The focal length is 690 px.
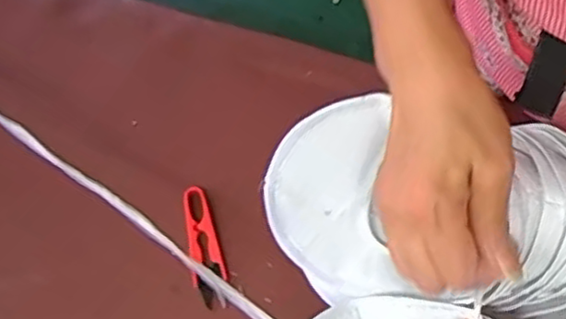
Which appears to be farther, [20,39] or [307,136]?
[20,39]

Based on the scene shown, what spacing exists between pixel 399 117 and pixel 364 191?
8.6 centimetres

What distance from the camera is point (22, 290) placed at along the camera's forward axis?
590 millimetres

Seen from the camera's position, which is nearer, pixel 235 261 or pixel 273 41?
pixel 235 261

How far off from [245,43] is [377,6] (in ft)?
0.92

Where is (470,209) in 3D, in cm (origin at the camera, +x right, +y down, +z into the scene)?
(9.9, 2.6, 35.4)

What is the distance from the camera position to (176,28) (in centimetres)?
65.4

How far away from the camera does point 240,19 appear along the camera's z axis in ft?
5.12

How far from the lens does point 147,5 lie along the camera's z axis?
0.67 meters

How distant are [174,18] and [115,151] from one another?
0.14 meters

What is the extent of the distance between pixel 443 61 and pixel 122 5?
40.4 cm

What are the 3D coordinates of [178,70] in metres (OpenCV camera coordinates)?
(-0.091, -0.079, 0.637)

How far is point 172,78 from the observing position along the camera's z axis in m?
0.63

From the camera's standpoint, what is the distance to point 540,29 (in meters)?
0.40

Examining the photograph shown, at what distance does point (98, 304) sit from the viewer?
577 millimetres

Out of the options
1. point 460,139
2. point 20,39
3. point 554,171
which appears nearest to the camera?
point 460,139

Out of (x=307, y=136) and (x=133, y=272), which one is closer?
(x=307, y=136)

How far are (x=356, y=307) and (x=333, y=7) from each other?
1.17 metres

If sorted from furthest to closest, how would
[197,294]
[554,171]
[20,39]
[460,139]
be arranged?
[20,39] > [197,294] > [554,171] > [460,139]

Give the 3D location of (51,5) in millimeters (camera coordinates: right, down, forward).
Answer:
(-212, -143, 683)

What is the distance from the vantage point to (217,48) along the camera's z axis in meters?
0.65

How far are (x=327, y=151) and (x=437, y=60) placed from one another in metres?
0.11

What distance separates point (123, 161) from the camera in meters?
0.60
